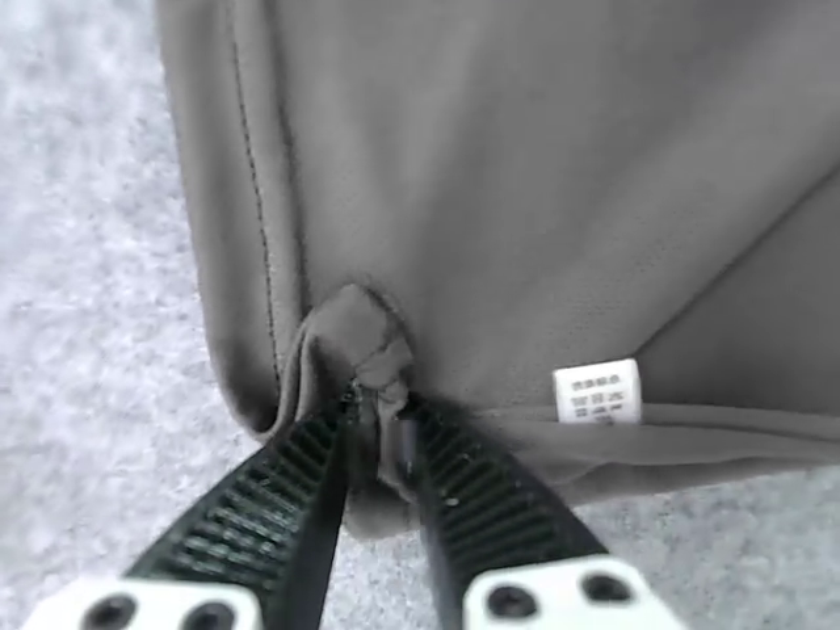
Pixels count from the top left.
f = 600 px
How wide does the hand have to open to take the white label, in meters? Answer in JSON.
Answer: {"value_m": 0.017}
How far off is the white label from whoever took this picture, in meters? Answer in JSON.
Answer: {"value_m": 0.119}
